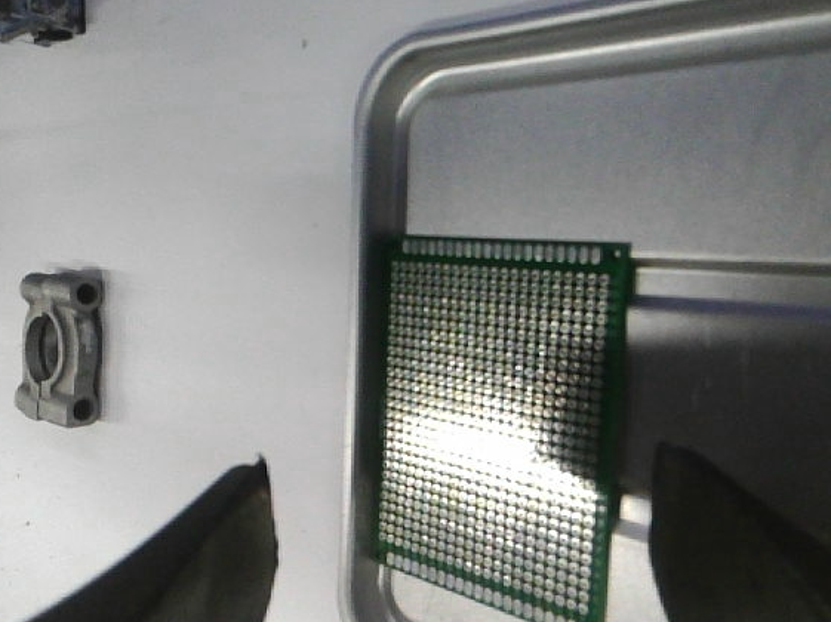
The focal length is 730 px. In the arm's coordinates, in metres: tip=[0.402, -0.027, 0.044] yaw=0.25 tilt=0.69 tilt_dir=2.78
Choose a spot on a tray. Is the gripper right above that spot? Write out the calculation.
Tray: pixel (729, 128)
Spot straight below the gripper: (569, 470)
Gap right in the picture ~ 0.033 m
Gap up in the picture ~ 0.063 m
Picture right, in the arm's axes = (cos(yaw), sin(yaw)) = (cos(0.25), sin(0.25)) = (0.969, 0.247)
Picture up, in the arm's axes = (-sin(yaw), cos(yaw)) = (-0.247, 0.969)
Move = gap right * picture right + gap up * picture up = 0.033 * (0.969, 0.247) + 0.063 * (-0.247, 0.969) = (0.016, 0.069) m
Target = tip + move = (0.402, -0.027) + (0.016, 0.069) = (0.418, 0.042) m
Length of the move = sqrt(0.016**2 + 0.069**2) = 0.071 m
Lined up (within 0.02 m)? 0.071 >= 0.02, so no
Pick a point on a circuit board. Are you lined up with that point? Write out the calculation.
Circuit board: pixel (505, 332)
Spot straight below the gripper: (569, 470)
Gap right in the picture ~ -0.015 m
Gap up in the picture ~ 0.027 m
Picture right, in the arm's axes = (cos(yaw), sin(yaw)) = (cos(0.25), sin(0.25)) = (0.969, 0.247)
Picture up, in the arm's axes = (-sin(yaw), cos(yaw)) = (-0.247, 0.969)
Move = gap right * picture right + gap up * picture up = -0.015 * (0.969, 0.247) + 0.027 * (-0.247, 0.969) = (-0.021, 0.022) m
Target = tip + move = (0.402, -0.027) + (-0.021, 0.022) = (0.381, -0.005) m
Length of the move = sqrt((-0.021)**2 + 0.022**2) = 0.030 m
Lined up (within 0.02 m)? 0.030 >= 0.02, so no
